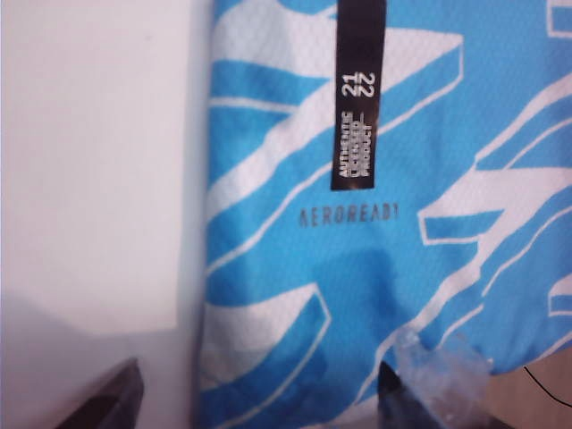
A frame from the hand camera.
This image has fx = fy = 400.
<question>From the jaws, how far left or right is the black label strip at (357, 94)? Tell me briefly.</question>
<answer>2.7 cm to the right.</answer>
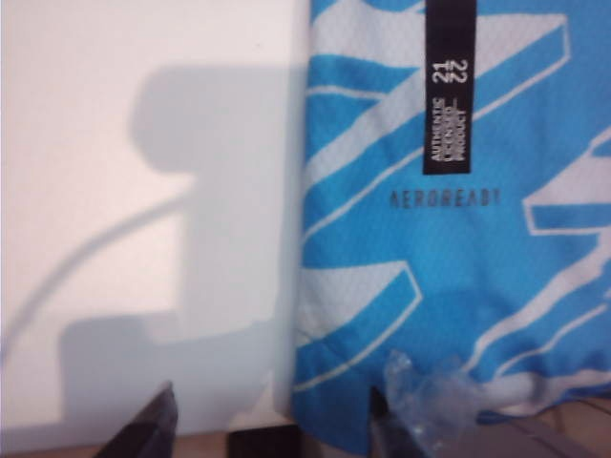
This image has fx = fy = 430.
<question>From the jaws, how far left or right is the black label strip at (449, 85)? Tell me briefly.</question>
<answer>4.9 cm to the right.</answer>
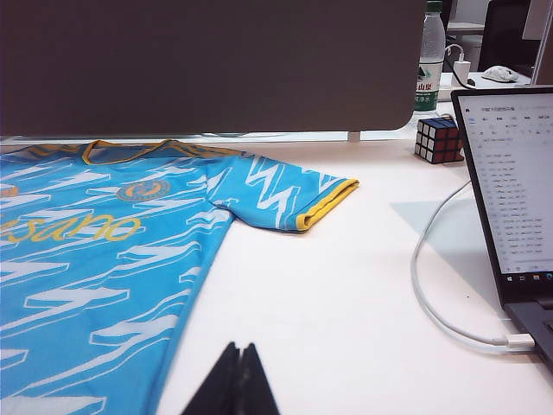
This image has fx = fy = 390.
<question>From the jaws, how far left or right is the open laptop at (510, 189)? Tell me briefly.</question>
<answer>20.4 cm to the right.</answer>
